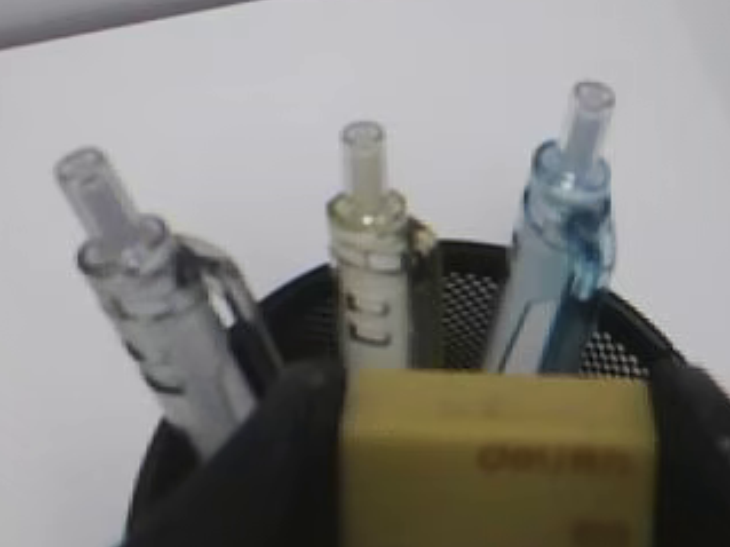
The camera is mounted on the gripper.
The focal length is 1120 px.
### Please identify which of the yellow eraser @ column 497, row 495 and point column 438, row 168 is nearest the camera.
The nearer one is the yellow eraser @ column 497, row 495.

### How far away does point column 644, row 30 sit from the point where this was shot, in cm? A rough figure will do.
Depth: 30 centimeters.

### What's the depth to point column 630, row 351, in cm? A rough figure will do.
Roughly 16 centimeters from the viewpoint.

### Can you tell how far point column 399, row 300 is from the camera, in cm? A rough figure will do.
Looks like 16 centimeters.

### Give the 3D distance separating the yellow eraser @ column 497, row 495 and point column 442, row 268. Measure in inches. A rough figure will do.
Approximately 3 inches.

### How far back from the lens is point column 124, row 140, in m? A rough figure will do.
Somewhere near 0.28 meters.

